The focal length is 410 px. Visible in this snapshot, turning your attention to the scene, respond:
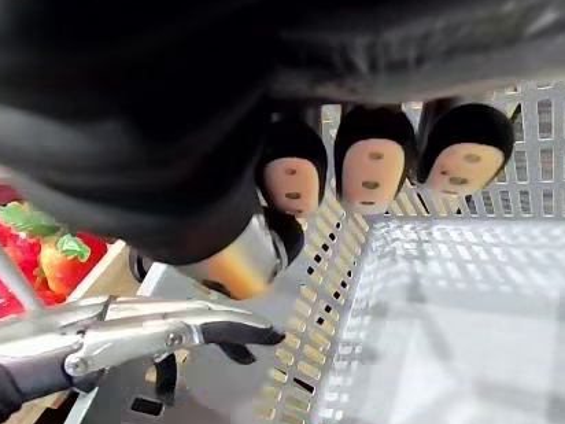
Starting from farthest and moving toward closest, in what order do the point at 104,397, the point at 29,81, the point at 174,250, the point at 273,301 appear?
1. the point at 273,301
2. the point at 104,397
3. the point at 174,250
4. the point at 29,81

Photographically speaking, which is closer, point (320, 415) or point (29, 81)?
point (29, 81)

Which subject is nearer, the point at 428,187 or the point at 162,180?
the point at 162,180

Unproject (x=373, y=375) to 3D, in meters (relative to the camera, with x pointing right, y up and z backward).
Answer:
(0.076, -0.136, -0.338)

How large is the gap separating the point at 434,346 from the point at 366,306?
2.63 inches

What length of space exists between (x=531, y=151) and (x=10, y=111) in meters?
0.313

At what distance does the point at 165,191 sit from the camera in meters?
0.067

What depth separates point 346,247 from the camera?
1.234ft

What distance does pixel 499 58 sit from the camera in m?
0.062

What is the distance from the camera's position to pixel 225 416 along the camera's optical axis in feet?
0.806

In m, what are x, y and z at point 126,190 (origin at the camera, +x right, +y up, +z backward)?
(-0.024, 0.003, -0.065)

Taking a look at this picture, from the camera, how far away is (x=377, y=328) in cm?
36.0

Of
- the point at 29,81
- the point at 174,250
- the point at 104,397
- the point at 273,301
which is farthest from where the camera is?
the point at 273,301

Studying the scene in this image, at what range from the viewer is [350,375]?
34.5 cm

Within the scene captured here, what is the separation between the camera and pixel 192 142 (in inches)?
2.49

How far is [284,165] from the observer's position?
0.090 metres

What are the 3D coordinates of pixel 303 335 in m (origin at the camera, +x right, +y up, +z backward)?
(0.017, -0.099, -0.328)

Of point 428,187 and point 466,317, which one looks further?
point 466,317

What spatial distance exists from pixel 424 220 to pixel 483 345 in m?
0.123

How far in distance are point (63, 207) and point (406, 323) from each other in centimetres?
33.0

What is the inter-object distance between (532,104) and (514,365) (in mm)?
182

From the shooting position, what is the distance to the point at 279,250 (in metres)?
0.106

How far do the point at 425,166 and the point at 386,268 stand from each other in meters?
0.304
